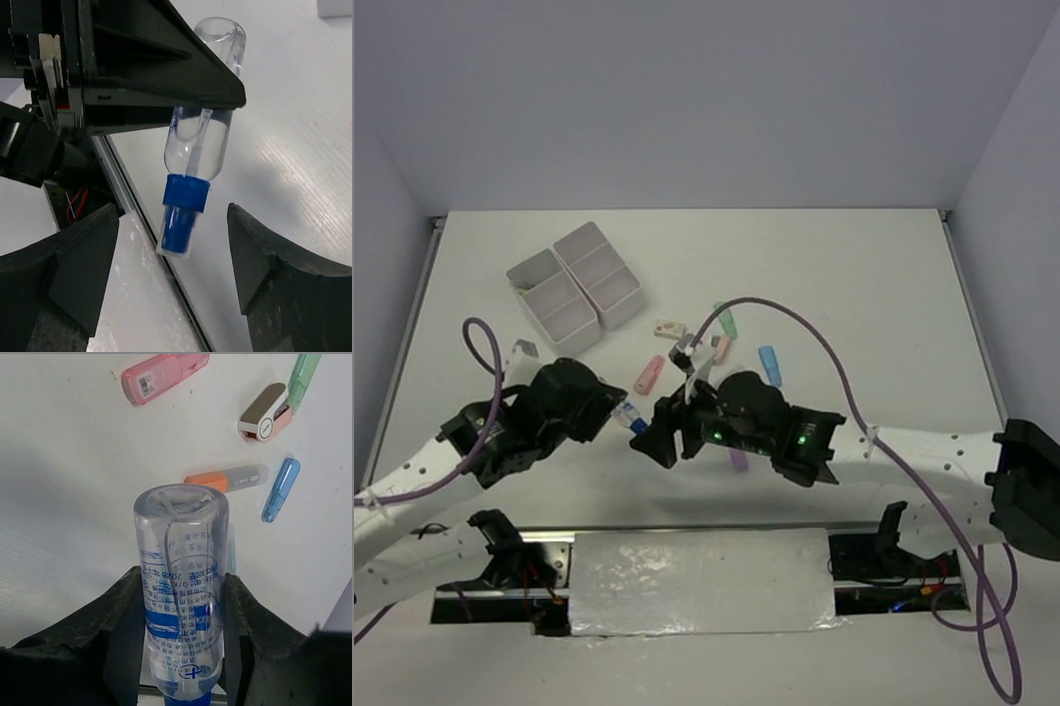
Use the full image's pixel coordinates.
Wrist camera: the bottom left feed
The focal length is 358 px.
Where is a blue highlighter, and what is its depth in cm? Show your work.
Position in the image: (281, 489)
Edges: (264, 522), (294, 459)
Size in pixels = √((294 − 264)² + (522 − 459)²) = 70 px
True size ≈ 8.5 cm
Distance = focal length × true size ÷ size in pixels = 358 × 8.5 ÷ 70 = 43.5 cm
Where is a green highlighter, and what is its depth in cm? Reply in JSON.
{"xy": [305, 368], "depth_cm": 39.2}
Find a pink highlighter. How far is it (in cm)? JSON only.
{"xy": [164, 372], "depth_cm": 27.5}
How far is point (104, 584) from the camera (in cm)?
32.5
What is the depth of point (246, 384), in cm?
35.4
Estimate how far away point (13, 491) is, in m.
0.243
